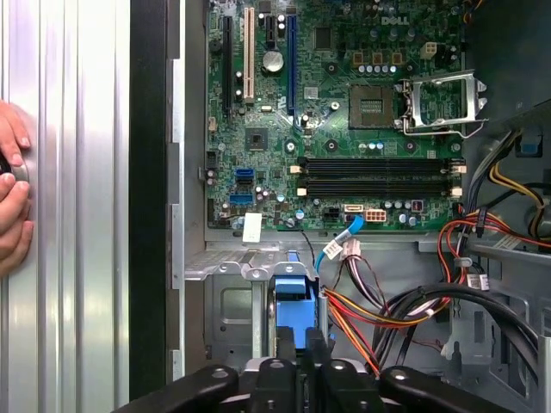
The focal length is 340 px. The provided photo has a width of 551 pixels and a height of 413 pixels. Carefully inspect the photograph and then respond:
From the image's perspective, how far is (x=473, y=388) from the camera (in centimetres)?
30.6

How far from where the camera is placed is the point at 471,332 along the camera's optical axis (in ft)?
0.92

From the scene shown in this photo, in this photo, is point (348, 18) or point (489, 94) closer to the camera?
point (489, 94)

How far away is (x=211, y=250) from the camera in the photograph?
0.33m

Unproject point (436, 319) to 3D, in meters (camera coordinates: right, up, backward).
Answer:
(0.159, -0.108, -0.335)

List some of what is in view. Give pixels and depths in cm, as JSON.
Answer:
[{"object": "motherboard", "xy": [337, 113], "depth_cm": 32.5}, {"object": "white sticker", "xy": [250, 228], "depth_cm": 26.8}]

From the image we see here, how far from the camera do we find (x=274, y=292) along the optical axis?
192mm

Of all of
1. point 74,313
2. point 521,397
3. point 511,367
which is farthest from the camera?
point 74,313

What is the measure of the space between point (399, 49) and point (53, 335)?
0.45 meters

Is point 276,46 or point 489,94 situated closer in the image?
point 489,94

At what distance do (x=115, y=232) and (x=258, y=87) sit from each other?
0.21 m

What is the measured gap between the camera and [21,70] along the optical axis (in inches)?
13.76

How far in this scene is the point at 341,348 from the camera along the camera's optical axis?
33.6cm

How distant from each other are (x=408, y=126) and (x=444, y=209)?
8.6 centimetres

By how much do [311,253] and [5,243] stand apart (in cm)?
29.2

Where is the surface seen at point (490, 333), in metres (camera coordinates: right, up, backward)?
(0.177, -0.101, -0.277)

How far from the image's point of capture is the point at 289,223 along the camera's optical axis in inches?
12.79

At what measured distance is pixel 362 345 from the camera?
0.886 ft
